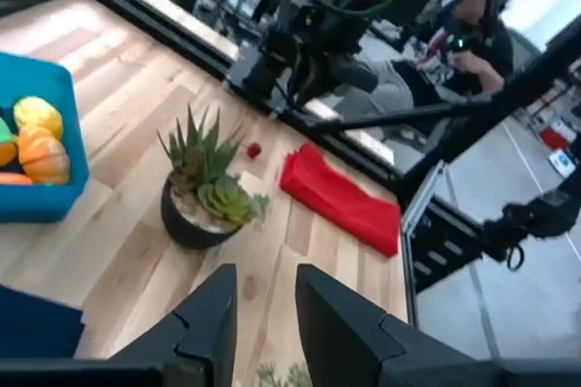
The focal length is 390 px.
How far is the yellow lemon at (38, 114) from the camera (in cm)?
39.8
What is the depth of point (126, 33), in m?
0.68
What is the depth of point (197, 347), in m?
0.06
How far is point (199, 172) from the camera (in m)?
0.41
